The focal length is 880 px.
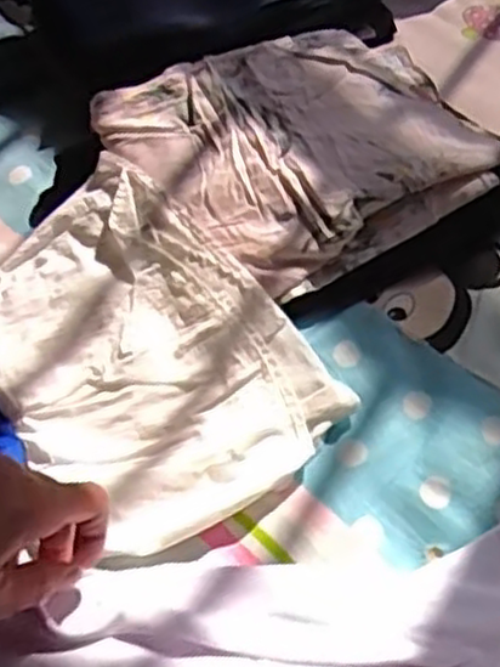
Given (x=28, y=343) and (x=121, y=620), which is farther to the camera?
(x=28, y=343)

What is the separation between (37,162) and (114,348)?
26.7 cm

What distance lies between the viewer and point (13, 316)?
2.392 ft

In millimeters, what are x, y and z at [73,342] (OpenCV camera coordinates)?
(-136, 5, 709)

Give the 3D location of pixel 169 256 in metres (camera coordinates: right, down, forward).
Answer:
(-0.064, -0.062, 0.716)

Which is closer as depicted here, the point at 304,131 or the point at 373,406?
the point at 373,406

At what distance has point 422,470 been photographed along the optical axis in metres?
0.641

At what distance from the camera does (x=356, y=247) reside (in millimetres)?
719

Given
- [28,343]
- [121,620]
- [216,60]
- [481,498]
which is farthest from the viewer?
[216,60]

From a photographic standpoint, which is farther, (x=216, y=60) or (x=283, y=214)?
(x=216, y=60)

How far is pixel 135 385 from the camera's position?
2.238 feet

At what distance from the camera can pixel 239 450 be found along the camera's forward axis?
2.106 ft

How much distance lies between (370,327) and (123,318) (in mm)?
198

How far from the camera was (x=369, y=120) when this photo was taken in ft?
2.537

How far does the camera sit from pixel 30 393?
67.9 centimetres

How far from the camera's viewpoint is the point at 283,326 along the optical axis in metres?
0.689

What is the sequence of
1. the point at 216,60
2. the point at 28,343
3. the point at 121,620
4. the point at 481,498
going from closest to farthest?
the point at 121,620 < the point at 481,498 < the point at 28,343 < the point at 216,60

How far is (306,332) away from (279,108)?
21.0 cm

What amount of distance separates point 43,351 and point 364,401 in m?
0.252

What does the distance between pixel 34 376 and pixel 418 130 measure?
385 mm

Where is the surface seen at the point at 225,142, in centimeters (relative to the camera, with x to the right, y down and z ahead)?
(-2.1, -16.5, 75.5)

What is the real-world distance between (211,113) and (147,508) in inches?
13.57

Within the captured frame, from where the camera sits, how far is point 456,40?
0.963 meters
